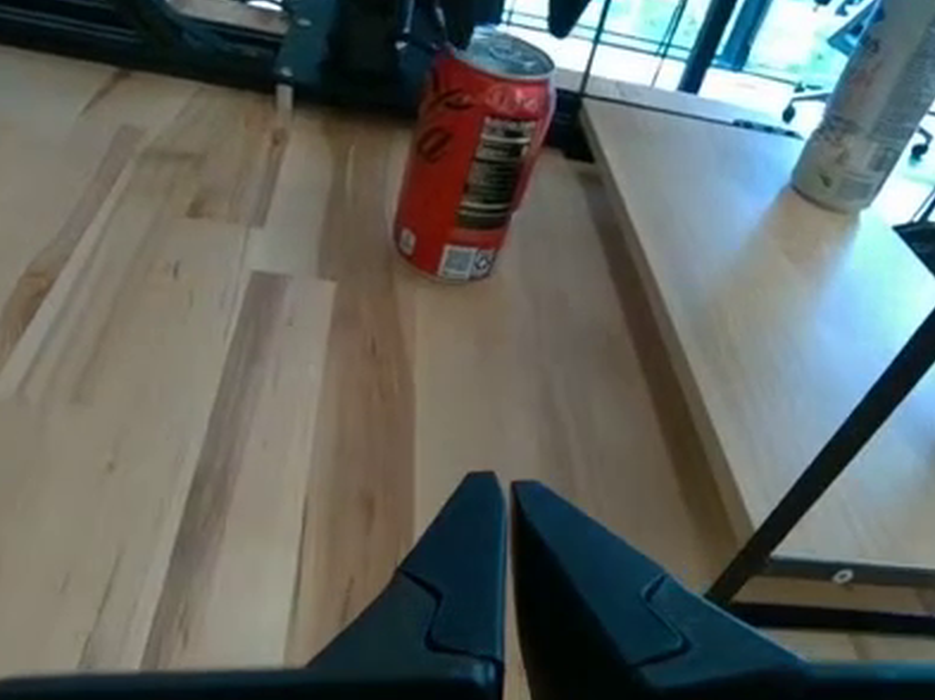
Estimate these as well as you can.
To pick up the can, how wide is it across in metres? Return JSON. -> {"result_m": 0.061}
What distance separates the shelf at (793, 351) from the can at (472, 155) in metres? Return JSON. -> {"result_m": 0.184}
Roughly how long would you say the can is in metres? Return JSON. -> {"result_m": 0.127}
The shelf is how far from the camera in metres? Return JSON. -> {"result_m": 0.376}
